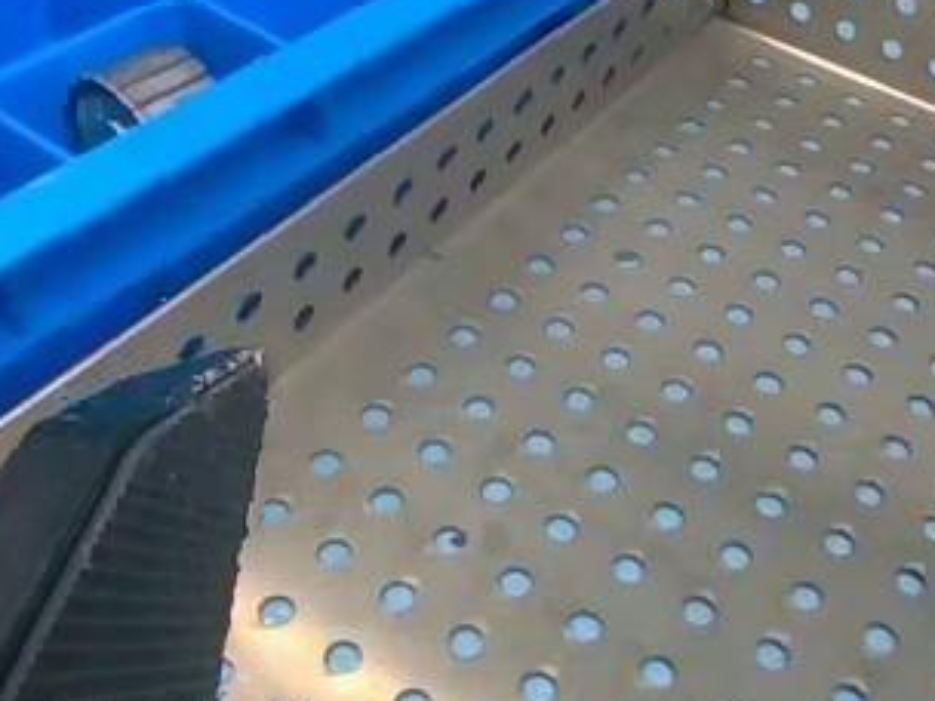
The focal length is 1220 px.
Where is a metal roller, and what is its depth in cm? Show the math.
Position in the image: (146, 84)
Opposite edges: (70, 121), (196, 58)
Size in pixels = √((196 − 70)² + (121 − 58)²) = 141 px
Actual size ≈ 3.2 cm
Distance = focal length × actual size / size in pixels = 1220 × 3.2 / 141 = 27.7 cm
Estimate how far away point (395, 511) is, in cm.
23.9
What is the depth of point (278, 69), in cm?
24.8
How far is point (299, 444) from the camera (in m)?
0.247
